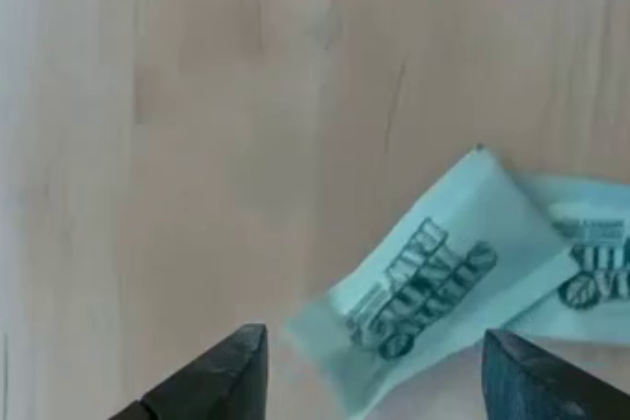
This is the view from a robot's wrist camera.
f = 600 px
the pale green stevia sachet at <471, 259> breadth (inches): 1.2
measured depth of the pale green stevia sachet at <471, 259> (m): 0.127
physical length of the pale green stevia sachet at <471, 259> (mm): 58
